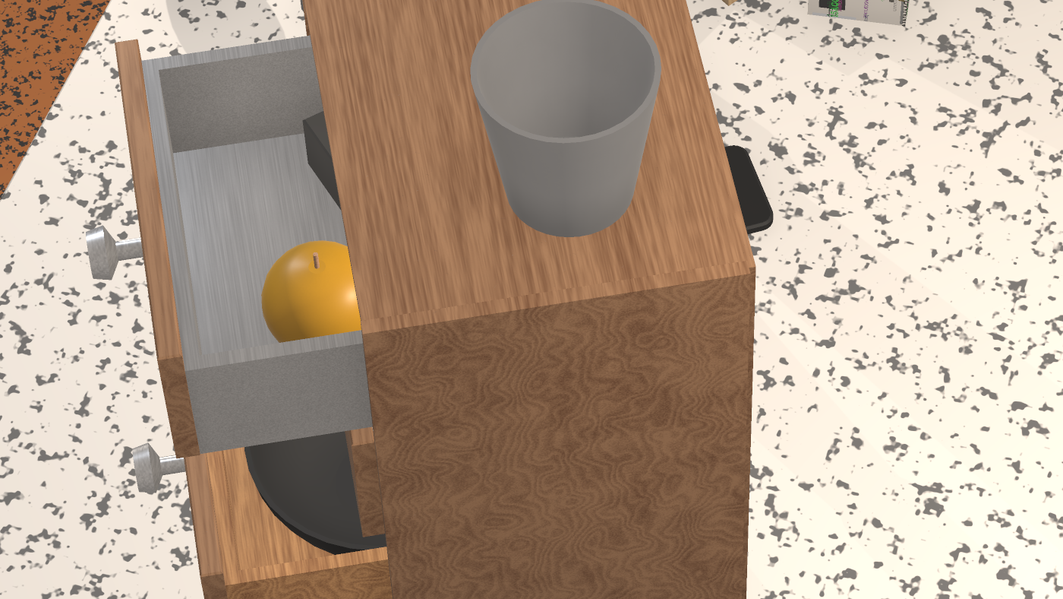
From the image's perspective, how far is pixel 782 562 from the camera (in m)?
2.225

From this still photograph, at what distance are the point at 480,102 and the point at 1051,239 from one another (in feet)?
2.500

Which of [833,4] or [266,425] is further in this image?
[833,4]

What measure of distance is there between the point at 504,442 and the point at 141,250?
0.677ft

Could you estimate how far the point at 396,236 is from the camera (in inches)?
69.51

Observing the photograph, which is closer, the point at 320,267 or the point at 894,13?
the point at 320,267

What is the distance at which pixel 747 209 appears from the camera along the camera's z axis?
2380mm

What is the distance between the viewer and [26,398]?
2.317m

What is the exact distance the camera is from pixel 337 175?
1.789 meters

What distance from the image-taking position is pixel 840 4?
247.5cm

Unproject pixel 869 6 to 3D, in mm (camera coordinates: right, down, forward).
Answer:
(230, -199, 2471)

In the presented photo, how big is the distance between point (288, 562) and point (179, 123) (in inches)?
10.15

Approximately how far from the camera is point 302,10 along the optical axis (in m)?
2.506

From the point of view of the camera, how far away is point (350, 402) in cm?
179.6

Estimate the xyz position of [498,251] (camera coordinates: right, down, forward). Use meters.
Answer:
(-0.016, -0.023, 1.758)

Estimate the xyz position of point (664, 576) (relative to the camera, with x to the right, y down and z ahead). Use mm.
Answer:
(71, 148, 1946)

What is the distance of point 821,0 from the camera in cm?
247.5

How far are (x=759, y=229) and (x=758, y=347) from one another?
92mm

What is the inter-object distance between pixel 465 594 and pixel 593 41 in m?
0.338

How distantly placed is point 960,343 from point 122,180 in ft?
1.856

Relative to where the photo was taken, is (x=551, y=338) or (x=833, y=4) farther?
(x=833, y=4)
